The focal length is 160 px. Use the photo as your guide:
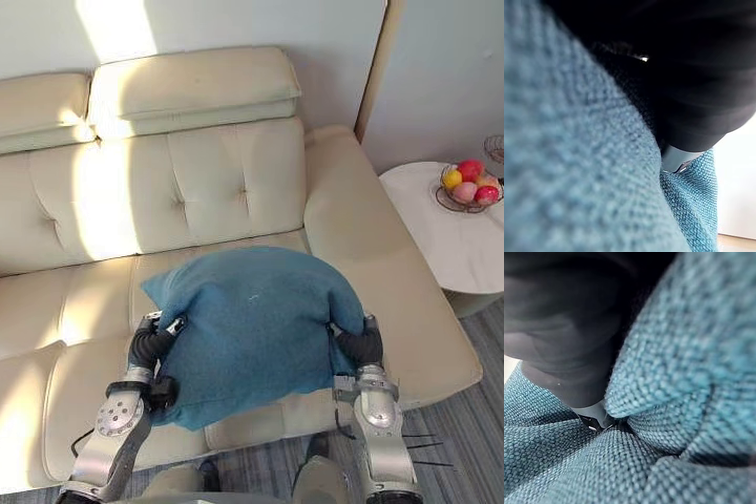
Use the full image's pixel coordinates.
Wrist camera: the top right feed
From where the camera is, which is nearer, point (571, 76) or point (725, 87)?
point (571, 76)

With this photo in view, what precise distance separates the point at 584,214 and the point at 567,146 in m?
0.03

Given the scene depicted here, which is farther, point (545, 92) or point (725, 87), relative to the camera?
point (725, 87)

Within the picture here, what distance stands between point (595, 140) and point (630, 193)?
3.1cm

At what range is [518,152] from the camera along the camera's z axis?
2.39 inches

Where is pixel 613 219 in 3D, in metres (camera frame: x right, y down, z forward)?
(-0.007, 0.040, 0.066)

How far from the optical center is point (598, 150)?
7.6 cm

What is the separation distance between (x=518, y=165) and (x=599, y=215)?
0.123 feet

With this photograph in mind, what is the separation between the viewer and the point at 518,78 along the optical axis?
60 mm

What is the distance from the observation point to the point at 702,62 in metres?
0.09

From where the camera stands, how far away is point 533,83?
6.2 centimetres

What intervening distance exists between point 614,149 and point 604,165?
0.40 inches

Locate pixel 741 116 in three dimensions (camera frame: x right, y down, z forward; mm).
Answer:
(65, -5, 94)

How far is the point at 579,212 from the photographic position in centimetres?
6.2

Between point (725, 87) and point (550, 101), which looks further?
point (725, 87)

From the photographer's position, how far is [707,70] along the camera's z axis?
0.294 feet

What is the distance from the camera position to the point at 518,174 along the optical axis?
0.194 feet
